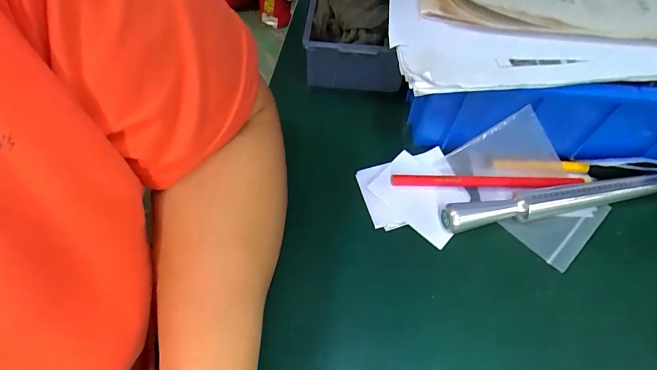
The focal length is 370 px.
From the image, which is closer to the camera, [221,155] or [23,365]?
[23,365]

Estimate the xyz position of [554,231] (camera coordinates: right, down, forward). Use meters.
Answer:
(0.176, 0.036, 0.286)

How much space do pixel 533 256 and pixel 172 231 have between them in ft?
0.83

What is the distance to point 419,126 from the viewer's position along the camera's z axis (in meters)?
0.32

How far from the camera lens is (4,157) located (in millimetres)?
121

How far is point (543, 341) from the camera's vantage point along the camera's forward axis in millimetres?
247

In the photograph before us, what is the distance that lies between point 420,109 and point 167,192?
210 millimetres

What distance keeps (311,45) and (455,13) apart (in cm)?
12.0

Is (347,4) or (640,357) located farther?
(347,4)

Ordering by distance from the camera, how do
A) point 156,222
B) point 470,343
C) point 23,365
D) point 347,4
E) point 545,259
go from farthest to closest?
point 347,4
point 545,259
point 470,343
point 156,222
point 23,365

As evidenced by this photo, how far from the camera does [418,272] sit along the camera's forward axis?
268 mm

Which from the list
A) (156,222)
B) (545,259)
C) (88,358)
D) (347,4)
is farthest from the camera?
(347,4)

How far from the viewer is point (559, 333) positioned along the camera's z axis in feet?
0.82

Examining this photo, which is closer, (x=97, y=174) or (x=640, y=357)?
(x=97, y=174)

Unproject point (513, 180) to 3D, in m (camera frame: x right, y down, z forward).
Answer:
(0.151, -0.004, 0.299)

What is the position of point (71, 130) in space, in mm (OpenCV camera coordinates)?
(-96, -20, 137)

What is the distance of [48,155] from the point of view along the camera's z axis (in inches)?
5.21

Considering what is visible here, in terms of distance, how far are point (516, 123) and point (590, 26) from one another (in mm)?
78

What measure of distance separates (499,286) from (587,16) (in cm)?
19.9

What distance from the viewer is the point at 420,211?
0.29 metres

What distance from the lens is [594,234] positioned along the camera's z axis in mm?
281

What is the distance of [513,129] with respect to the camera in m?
0.28

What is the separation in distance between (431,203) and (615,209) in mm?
150
